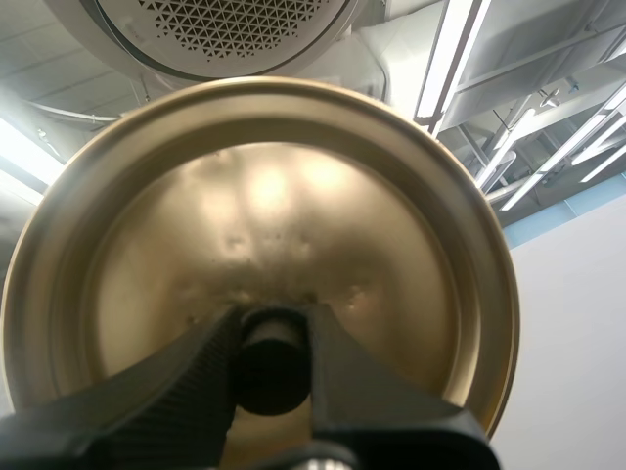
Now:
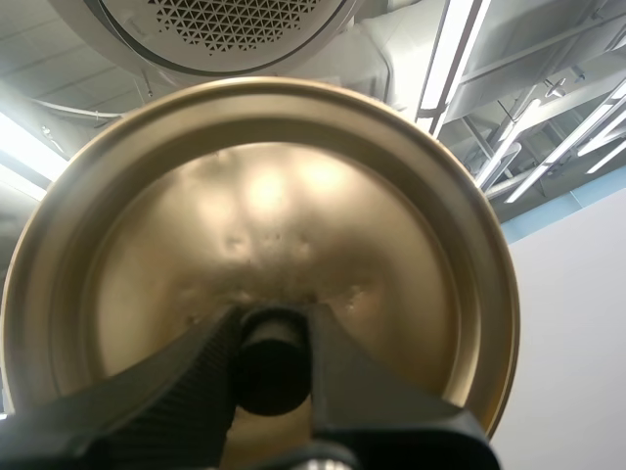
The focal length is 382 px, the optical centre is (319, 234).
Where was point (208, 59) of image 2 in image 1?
[206, 65]
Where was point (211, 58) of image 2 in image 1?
[209, 64]
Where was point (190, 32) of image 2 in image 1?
[188, 38]
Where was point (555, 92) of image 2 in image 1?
[549, 102]
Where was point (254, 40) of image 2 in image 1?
[252, 47]
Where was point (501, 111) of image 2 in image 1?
[496, 120]
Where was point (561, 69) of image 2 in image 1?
[556, 79]
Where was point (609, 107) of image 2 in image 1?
[603, 117]
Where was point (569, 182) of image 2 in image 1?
[563, 191]
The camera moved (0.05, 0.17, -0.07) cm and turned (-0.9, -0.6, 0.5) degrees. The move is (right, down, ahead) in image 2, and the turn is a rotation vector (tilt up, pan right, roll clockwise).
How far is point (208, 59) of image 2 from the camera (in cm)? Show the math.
Same point in image 1: (206, 65)
Lens distortion: small
Without the rotation = (206, 65) rotated by (0.9, 0.6, -0.5) degrees = (208, 59)
Parallax in x = 208 − 208 = 0 px, too small to triangulate
Depth ≈ 101.8 cm
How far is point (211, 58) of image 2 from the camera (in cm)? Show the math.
Same point in image 1: (209, 64)
Lens distortion: small
Without the rotation = (209, 64) rotated by (0.9, 0.6, -0.5) degrees = (211, 58)
Parallax in x = 211 − 211 = 0 px, too small to triangulate
Depth ≈ 101.8 cm
